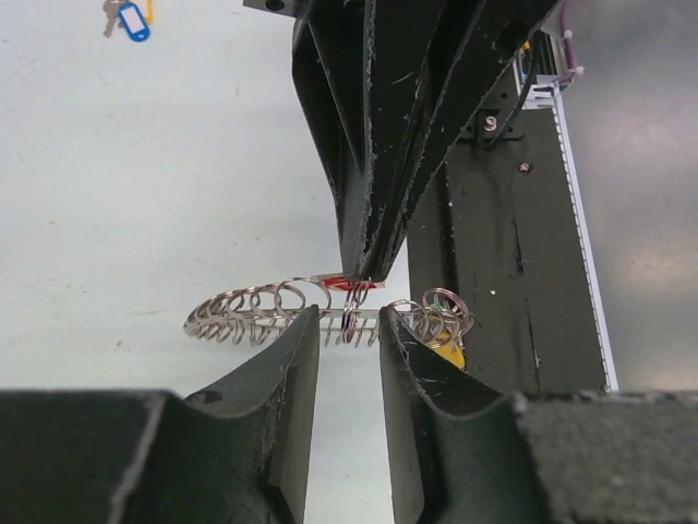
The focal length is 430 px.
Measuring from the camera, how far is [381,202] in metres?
0.123

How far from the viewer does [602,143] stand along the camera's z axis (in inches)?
16.72

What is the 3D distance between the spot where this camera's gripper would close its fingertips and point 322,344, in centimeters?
21.6

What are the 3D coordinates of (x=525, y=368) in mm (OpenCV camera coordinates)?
(143, 85, 351)

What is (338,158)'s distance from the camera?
0.471ft

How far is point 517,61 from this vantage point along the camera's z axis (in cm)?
44.3

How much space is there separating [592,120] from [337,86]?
410 mm

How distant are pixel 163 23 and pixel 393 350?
1.658 feet

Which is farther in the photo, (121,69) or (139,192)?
(121,69)

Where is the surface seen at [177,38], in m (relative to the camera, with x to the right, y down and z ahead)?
(-0.189, -0.244, 0.455)

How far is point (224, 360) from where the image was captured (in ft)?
1.159

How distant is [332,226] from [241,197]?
9.0 centimetres

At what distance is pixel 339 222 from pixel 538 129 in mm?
359

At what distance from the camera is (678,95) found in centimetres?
44.5

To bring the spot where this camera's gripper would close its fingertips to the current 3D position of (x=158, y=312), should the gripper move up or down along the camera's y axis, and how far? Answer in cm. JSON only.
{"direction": "down", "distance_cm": 2.3}

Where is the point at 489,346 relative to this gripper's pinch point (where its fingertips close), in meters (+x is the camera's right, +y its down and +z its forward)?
(0.116, 0.050, 0.208)

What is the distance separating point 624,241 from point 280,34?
1.336 feet

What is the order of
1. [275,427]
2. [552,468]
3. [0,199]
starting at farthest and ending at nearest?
[0,199] > [275,427] > [552,468]

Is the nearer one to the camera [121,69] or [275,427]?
[275,427]

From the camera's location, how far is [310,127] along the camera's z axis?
146 millimetres

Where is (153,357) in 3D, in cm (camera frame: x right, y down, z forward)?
(-16.7, 7.7, 35.4)

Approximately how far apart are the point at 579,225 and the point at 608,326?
0.312 ft

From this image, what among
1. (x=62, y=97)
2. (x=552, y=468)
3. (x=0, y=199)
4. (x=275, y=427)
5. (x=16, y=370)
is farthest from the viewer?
(x=62, y=97)

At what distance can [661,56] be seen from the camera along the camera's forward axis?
18.11 inches

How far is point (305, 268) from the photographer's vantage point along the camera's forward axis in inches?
14.97

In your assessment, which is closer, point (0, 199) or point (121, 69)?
point (0, 199)

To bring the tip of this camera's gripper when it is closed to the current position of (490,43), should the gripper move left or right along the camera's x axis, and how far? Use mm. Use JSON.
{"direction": "right", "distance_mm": 34}
